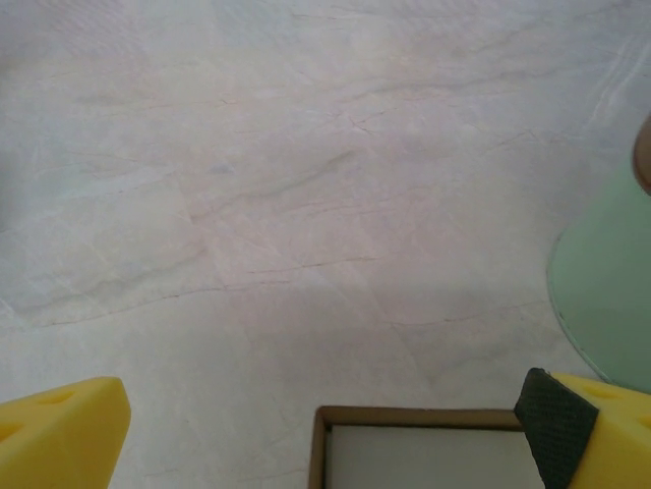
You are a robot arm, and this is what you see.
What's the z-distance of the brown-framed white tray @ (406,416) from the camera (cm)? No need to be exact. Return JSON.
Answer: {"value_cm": 15}
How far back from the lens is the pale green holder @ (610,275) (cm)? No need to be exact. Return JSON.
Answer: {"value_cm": 14}
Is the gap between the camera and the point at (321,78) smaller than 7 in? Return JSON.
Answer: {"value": false}
